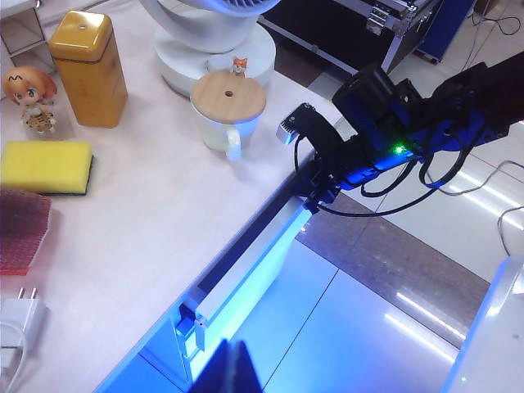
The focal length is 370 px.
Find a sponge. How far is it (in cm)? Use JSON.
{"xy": [45, 166], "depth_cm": 47.1}
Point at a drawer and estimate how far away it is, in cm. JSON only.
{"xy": [246, 273], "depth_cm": 46.1}
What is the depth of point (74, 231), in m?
0.459
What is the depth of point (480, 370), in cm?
42.8
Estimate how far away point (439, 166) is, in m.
1.676
